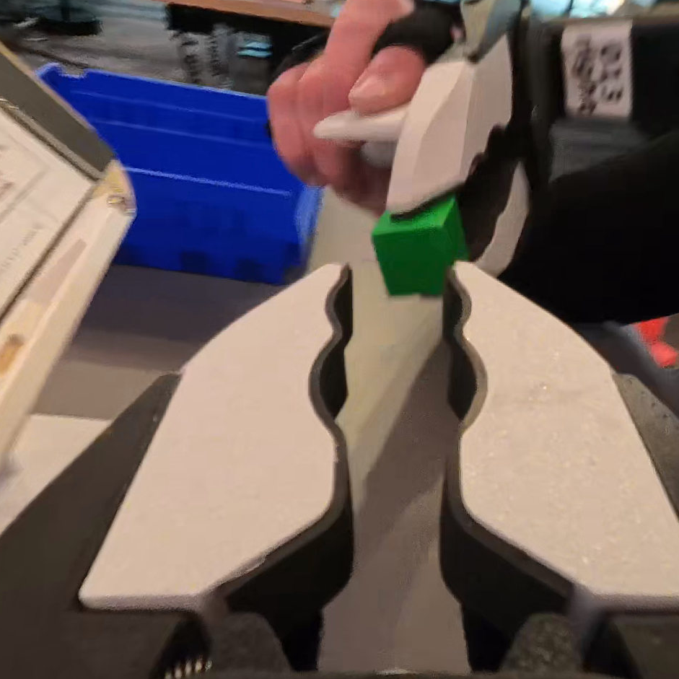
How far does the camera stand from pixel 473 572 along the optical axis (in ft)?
0.232

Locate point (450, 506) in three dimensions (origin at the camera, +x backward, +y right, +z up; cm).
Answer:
(-7.2, 1.4, -2.1)

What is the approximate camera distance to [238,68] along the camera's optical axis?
3.389 m

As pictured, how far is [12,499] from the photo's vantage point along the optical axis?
357mm

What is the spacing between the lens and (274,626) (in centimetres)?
7.4

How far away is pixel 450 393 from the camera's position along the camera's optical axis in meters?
0.106

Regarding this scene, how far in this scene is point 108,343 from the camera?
47.0 centimetres

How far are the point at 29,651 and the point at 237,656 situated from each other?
0.068 feet

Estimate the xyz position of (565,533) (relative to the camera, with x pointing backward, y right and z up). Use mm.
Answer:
(-67, 27, -23)

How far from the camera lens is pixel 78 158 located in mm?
311

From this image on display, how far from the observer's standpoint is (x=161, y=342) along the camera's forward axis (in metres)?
0.477

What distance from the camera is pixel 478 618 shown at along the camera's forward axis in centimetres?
32.6

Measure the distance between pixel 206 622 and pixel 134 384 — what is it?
0.399 meters

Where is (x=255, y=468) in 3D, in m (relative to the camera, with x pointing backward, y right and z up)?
(-0.079, -0.011, -0.017)
